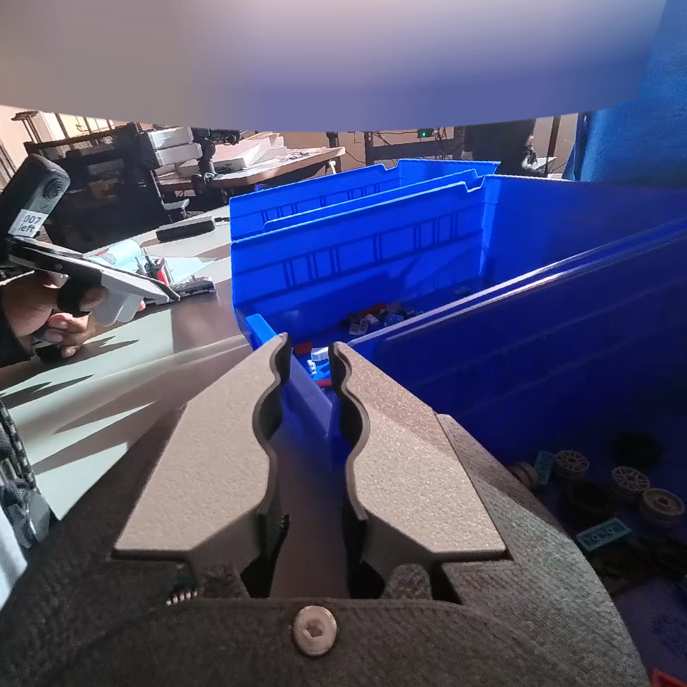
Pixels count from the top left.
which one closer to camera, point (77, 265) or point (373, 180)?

point (77, 265)

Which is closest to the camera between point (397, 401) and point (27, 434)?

point (397, 401)

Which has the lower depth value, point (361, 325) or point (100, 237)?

point (361, 325)

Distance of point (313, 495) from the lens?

0.211 m

